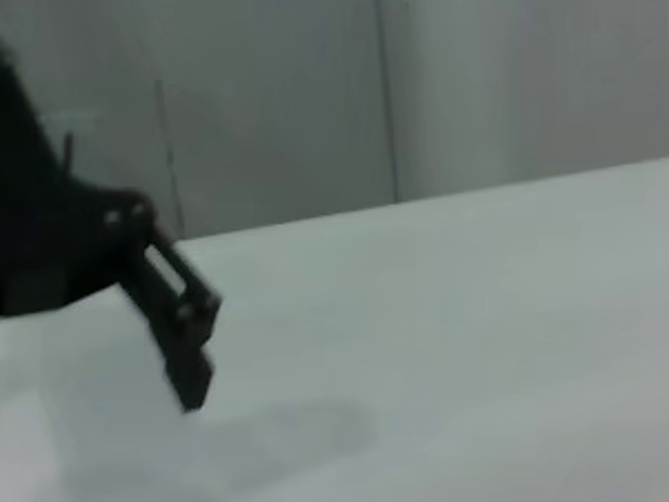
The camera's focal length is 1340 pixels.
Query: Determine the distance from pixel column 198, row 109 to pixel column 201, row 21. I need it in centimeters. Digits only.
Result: 15.6
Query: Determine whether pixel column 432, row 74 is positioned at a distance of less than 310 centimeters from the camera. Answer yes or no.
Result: Yes.
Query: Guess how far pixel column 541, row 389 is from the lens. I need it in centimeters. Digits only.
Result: 61.4
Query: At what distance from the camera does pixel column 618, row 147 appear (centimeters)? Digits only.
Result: 147.5
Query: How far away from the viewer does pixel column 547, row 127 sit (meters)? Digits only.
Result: 1.672
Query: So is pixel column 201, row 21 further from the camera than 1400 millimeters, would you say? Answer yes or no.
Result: Yes.
